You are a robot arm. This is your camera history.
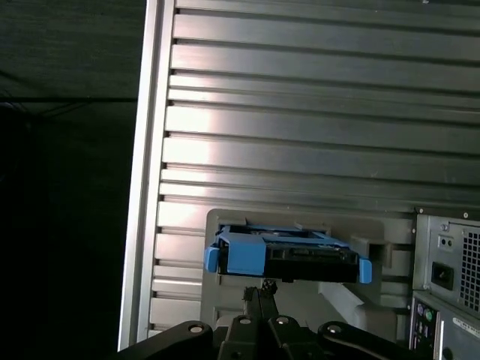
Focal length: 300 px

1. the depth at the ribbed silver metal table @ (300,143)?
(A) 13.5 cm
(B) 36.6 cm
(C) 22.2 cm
B
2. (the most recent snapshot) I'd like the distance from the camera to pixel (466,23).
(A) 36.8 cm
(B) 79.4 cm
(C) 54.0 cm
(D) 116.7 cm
A
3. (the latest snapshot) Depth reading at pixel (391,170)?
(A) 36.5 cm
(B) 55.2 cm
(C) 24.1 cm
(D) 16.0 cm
A
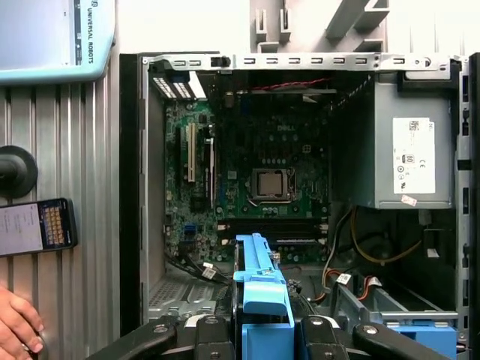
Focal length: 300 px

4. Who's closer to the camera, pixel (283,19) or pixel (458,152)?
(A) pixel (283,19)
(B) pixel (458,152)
B
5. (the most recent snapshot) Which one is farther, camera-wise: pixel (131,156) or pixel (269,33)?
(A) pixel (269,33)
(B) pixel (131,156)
A
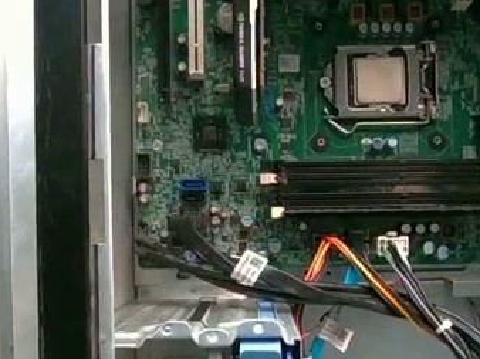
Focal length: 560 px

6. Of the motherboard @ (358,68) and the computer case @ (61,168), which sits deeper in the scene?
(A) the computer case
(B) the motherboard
B
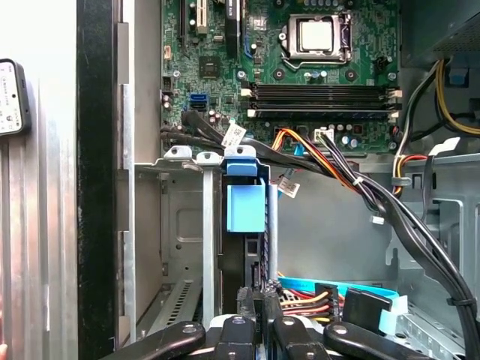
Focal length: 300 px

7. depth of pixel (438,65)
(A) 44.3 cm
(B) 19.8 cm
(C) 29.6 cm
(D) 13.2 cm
C
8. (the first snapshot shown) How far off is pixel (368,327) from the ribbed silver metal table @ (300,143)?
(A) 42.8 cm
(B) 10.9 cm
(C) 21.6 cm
C
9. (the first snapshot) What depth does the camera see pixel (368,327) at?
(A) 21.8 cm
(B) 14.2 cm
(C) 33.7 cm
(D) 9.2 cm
A
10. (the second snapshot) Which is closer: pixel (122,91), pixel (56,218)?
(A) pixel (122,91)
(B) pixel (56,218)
A
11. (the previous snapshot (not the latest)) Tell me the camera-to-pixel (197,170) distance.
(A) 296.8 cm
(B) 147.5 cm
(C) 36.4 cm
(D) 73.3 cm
C
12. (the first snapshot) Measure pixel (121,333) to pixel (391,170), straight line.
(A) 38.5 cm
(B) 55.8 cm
A
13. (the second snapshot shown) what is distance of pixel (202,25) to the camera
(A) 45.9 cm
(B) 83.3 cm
A
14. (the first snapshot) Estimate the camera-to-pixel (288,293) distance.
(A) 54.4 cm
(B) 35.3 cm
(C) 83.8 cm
B
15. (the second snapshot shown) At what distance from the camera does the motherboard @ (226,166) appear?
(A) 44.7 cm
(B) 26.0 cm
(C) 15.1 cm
A
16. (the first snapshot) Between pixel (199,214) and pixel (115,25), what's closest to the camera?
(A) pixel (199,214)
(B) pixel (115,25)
A
